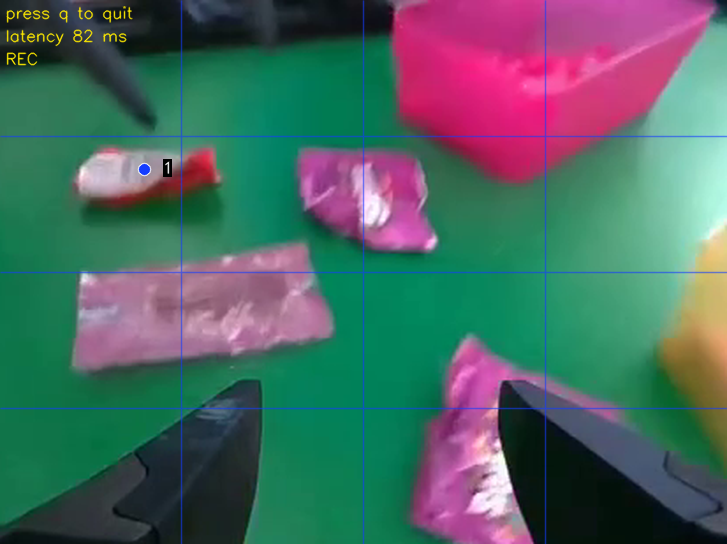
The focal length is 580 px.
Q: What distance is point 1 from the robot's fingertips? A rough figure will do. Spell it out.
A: two hundred fifty-four millimetres
